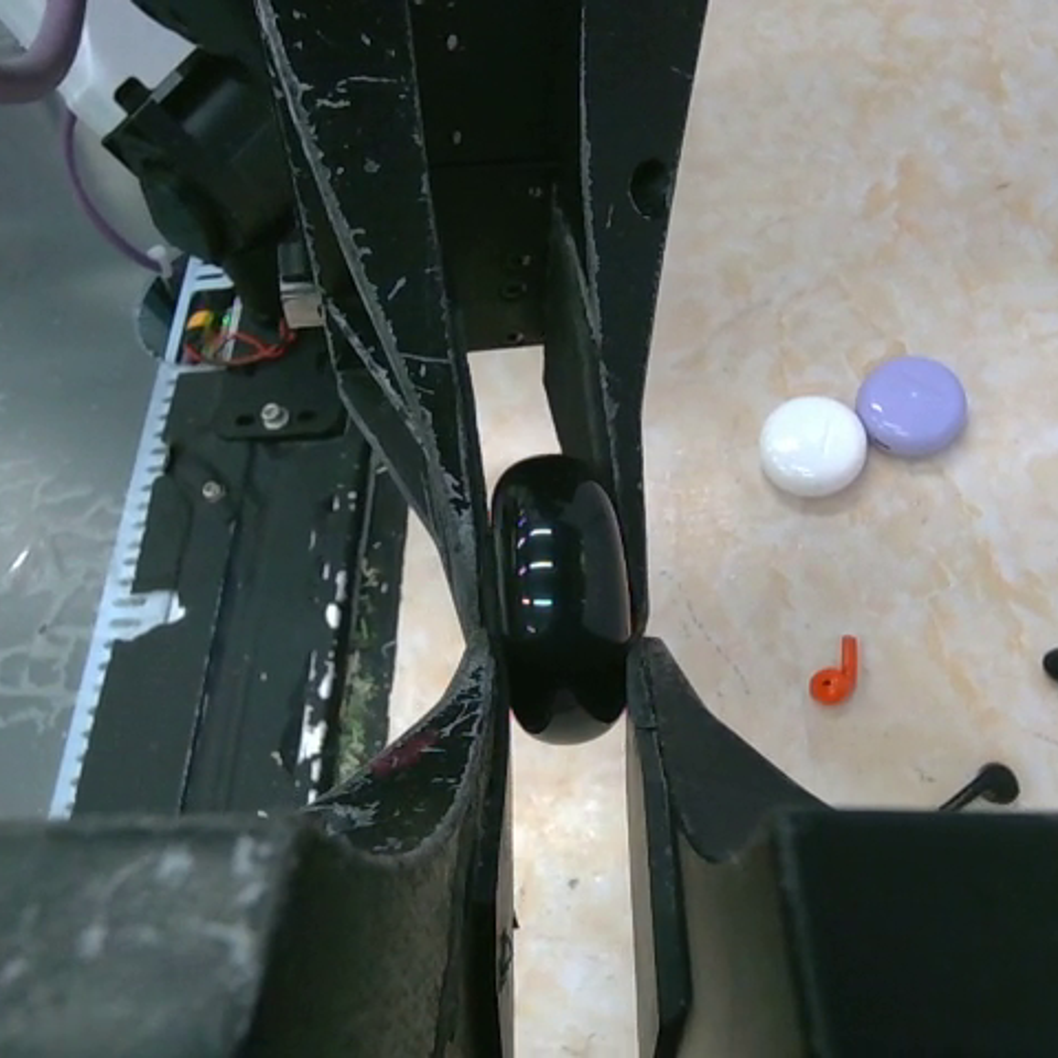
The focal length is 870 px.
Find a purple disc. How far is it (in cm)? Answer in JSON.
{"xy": [911, 406], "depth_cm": 39.2}
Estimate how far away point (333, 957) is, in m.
0.04
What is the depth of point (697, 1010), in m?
0.06
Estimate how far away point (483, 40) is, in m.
0.14
